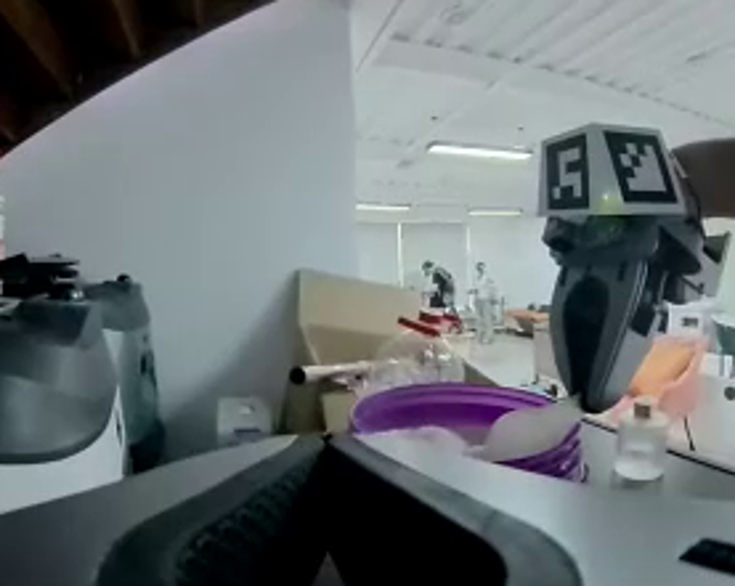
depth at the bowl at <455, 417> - 0.37 meters
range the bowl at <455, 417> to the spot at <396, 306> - 1.31 meters
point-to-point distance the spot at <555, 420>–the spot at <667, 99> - 4.46 meters
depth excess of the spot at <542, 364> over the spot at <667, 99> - 1.57 meters
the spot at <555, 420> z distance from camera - 0.25 meters
